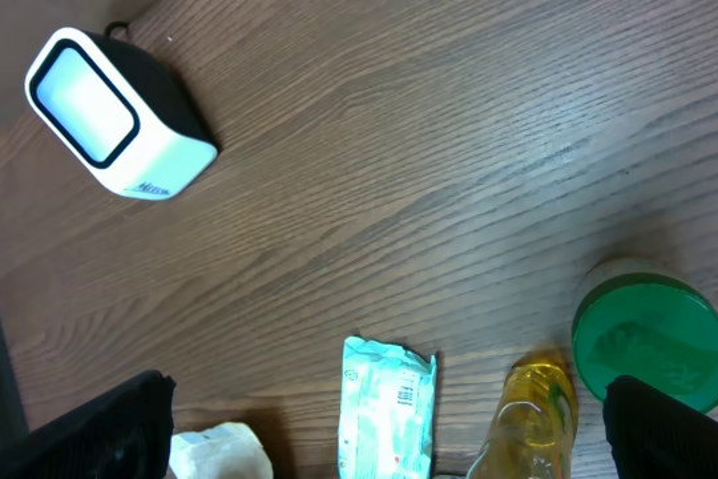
jaw tips to the green-lidded jar seen at [649, 330] forward along the tool axis	0.086 m.
the green-lidded jar seen at [649, 330] horizontal offset from tool tip	Right 0.111 m.
in-hand camera vertical offset from the gripper's centerline to the white barcode scanner seen at [105, 95]	Up 0.035 m.
